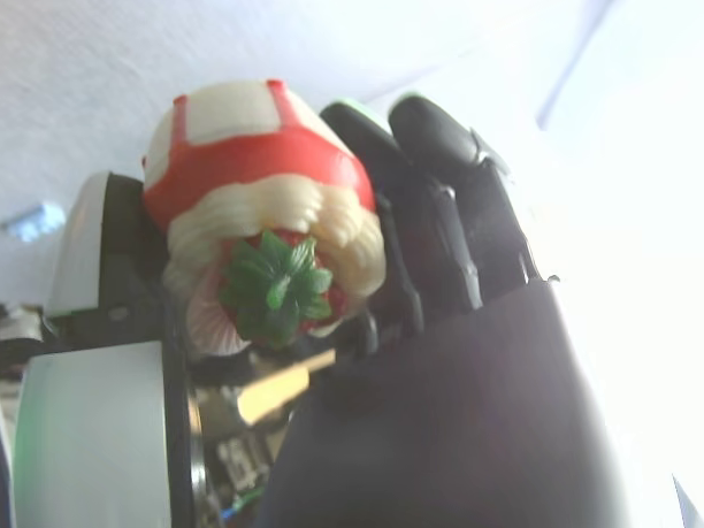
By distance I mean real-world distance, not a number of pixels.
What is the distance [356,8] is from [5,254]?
12.23 inches

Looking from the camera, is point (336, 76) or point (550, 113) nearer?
point (336, 76)

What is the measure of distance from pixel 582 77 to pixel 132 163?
15.69 inches

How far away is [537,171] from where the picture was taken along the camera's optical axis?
25.6 cm

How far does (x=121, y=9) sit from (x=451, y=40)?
0.653 ft

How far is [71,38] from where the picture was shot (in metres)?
0.17

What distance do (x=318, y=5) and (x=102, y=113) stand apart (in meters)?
0.13

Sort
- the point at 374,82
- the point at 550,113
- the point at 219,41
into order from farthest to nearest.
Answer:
the point at 550,113 → the point at 374,82 → the point at 219,41

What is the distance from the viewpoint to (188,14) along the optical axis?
0.594 feet

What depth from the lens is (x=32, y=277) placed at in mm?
343

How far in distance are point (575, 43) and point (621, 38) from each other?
0.120 feet

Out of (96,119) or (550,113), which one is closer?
(96,119)

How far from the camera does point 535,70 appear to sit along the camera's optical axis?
1.125ft

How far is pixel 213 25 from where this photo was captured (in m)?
0.19

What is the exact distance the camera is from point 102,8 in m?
0.17

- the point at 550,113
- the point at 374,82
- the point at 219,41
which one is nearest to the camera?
the point at 219,41

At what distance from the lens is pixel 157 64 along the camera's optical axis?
0.20 meters

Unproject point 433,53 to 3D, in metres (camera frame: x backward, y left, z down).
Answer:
(-0.269, -0.057, -0.149)

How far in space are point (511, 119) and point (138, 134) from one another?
0.25 metres

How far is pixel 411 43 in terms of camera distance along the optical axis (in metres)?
0.25

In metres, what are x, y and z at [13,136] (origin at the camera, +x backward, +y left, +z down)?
(-0.205, 0.177, -0.067)

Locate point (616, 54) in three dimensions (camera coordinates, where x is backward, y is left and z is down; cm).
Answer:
(-31.2, -22.4, -17.8)
